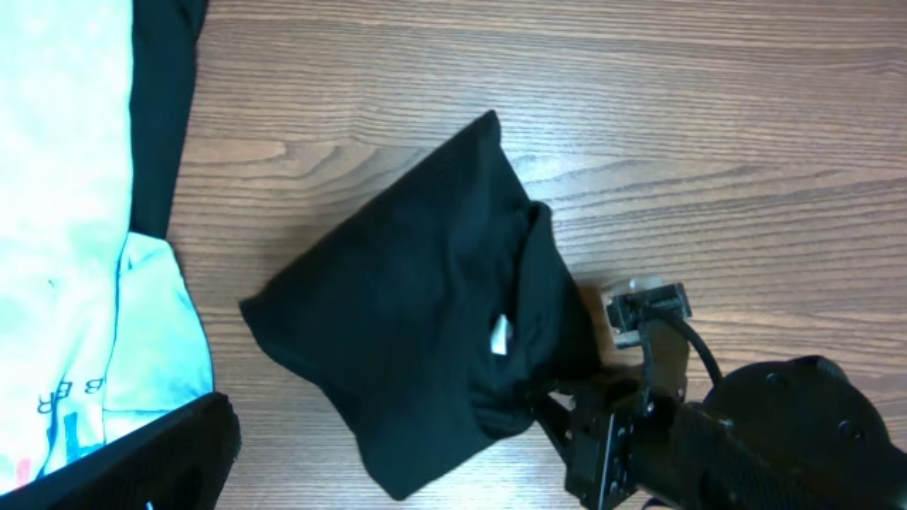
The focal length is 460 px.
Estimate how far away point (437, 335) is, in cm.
32.7
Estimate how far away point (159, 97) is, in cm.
31.0
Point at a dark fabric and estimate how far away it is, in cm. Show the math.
Position in the image: (373, 318)
Endpoints: (361, 210), (529, 426)
Apparent span = sqrt((529 - 361)^2 + (426 - 210)^2) = 274 px
Actual span ≈ 20.2 cm
Depth = focal length * actual span / apparent span = 460 * 20.2 / 274 = 33.9 cm
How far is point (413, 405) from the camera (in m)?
0.32
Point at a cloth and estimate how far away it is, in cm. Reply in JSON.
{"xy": [99, 319], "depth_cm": 30.1}
